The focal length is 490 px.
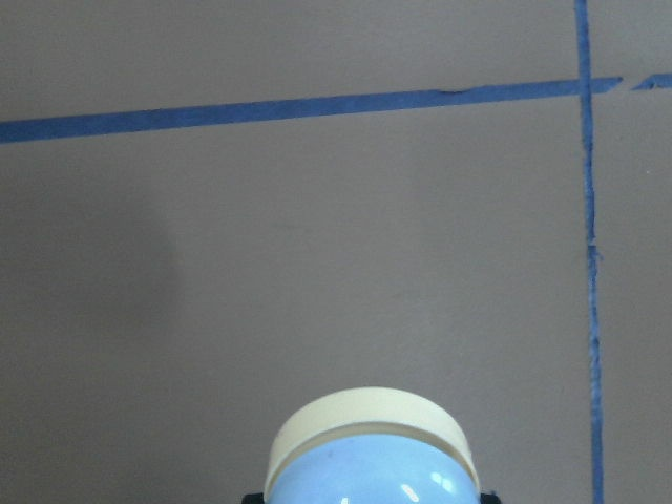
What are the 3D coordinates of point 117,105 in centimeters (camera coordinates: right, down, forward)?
(-11.0, -7.5, 24.5)

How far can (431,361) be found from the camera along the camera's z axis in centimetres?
30.2

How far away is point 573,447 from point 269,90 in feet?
1.001

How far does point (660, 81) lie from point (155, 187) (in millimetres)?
327

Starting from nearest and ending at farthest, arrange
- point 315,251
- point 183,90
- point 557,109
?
point 183,90
point 315,251
point 557,109

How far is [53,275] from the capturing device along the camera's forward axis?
0.810 feet

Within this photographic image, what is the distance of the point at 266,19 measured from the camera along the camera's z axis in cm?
25.9

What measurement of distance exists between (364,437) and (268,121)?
18.6cm

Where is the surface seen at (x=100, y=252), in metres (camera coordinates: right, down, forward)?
(-0.121, -0.001, 0.251)

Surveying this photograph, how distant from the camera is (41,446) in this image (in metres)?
0.253

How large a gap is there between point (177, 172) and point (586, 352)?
28.3 cm

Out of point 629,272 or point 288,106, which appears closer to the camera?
point 288,106

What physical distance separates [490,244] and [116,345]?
22.5 centimetres

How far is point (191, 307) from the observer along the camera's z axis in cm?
26.4

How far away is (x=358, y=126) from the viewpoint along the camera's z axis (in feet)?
0.906

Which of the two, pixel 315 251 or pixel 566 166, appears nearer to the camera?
pixel 315 251

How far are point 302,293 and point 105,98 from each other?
143 mm

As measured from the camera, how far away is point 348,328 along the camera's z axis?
287 millimetres

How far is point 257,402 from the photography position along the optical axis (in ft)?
0.912

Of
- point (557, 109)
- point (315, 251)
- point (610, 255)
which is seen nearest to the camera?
point (315, 251)

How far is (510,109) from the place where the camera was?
0.978 ft

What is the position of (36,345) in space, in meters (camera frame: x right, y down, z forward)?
(-0.153, 0.047, 0.249)
